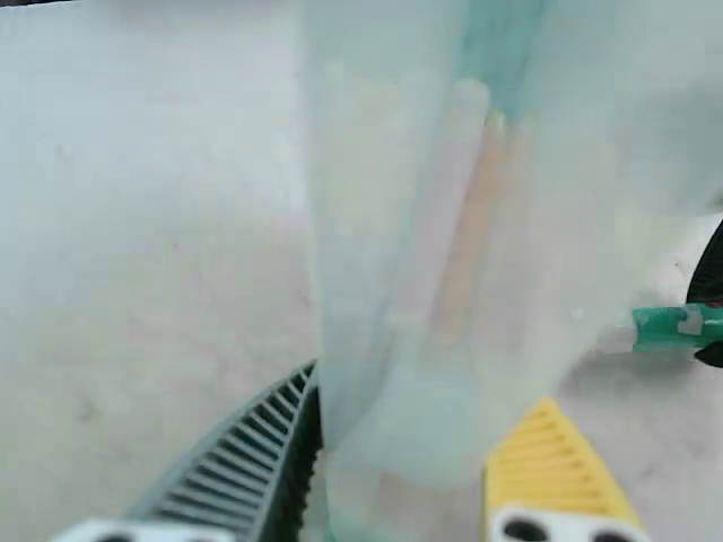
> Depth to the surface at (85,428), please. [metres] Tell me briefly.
In this image, the depth of the surface at (85,428) is roughly 0.195 meters.
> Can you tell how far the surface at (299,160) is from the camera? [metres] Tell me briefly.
The surface at (299,160) is at a depth of 0.276 meters.
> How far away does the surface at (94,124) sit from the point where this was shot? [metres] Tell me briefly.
In this image, the depth of the surface at (94,124) is roughly 0.291 meters.
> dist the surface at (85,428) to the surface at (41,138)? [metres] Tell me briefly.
The surface at (85,428) and the surface at (41,138) sit about 0.175 meters from each other.
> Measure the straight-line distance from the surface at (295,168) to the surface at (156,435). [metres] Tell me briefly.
Going straight from the surface at (295,168) to the surface at (156,435) covers 0.149 meters.
